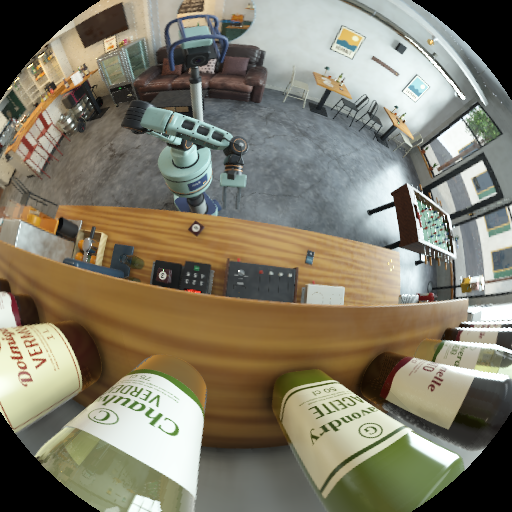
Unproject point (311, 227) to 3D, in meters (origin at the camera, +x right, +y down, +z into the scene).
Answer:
(0.694, -0.356, 2.166)

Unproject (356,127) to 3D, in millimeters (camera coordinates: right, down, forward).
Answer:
(2266, -2897, 2894)

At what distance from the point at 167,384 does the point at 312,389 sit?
0.373ft

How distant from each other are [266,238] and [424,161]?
5.13 metres

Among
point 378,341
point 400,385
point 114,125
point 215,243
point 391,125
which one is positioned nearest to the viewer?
point 400,385

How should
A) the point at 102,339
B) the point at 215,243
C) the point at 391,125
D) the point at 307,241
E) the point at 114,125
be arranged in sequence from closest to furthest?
1. the point at 102,339
2. the point at 215,243
3. the point at 307,241
4. the point at 114,125
5. the point at 391,125

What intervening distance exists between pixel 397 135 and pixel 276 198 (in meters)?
4.03

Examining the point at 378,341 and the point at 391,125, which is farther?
the point at 391,125

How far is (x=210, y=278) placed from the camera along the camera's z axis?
0.99m

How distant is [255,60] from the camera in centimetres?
185.8

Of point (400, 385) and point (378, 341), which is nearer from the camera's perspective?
point (400, 385)

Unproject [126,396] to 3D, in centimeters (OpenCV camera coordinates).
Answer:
(-7.3, 7.9, 6.1)

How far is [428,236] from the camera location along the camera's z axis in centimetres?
163.8

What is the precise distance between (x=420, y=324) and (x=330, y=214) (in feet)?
7.48

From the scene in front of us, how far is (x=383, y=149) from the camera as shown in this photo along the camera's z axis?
2.93 m

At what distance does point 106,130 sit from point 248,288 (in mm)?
3883

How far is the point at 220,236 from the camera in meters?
1.04

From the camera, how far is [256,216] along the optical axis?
2.07 meters

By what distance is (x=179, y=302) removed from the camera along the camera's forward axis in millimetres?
157

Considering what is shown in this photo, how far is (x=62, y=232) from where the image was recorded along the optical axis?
27.59 inches

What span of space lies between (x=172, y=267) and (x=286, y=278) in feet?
2.13

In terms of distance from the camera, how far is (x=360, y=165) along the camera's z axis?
2.60m

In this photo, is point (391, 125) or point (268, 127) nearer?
point (268, 127)
